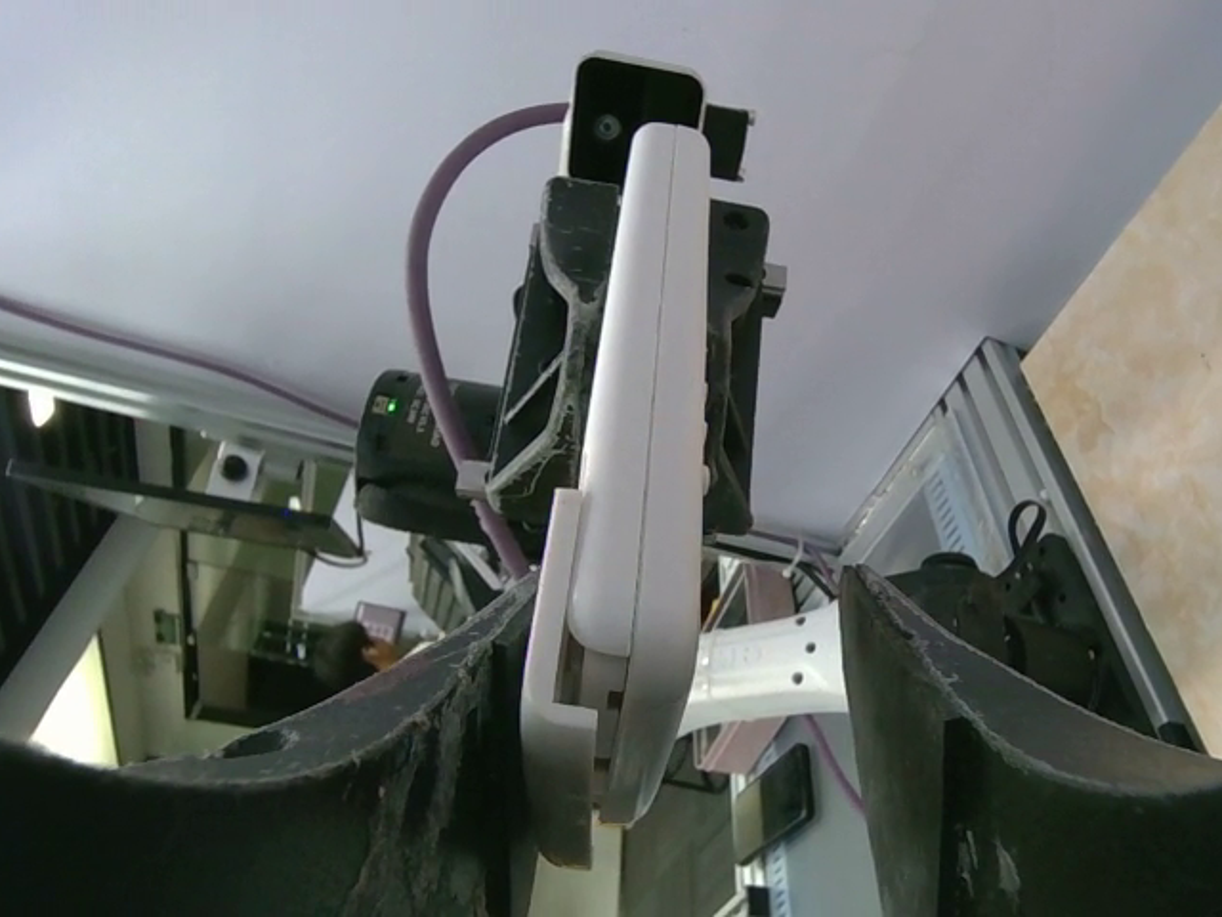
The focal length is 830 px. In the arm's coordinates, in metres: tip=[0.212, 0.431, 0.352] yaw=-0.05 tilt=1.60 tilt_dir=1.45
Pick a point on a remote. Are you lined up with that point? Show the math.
Remote: at (644, 383)
Spot straight below the gripper: right of the image
Error right in the image ≈ 0.037 m, ignoring height (the point only appears left of the landing spot because of the viewpoint)
Error up in the image ≈ 0.001 m
Image right, in the arm's axes = (cos(yaw), sin(yaw)) = (cos(-0.05), sin(-0.05)) = (0.999, -0.050)
Image up, in the arm's axes = (-sin(yaw), cos(yaw)) = (0.050, 0.999)
Move = error right · image right + error up · image up = 0.037 · (0.999, -0.050) + 0.001 · (0.050, 0.999) = (0.037, -0.001) m
New position = tip + move = (0.212, 0.431) + (0.037, -0.001) = (0.249, 0.430) m
Length of the move = √(0.037² + (-0.001)²) = 0.037 m
Lined up (within 0.02 m)? 0.037 ≥ 0.02, so no
